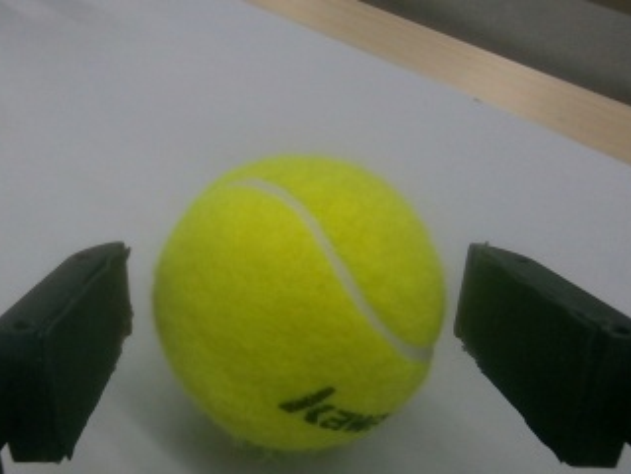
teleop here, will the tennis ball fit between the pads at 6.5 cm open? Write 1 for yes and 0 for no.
1
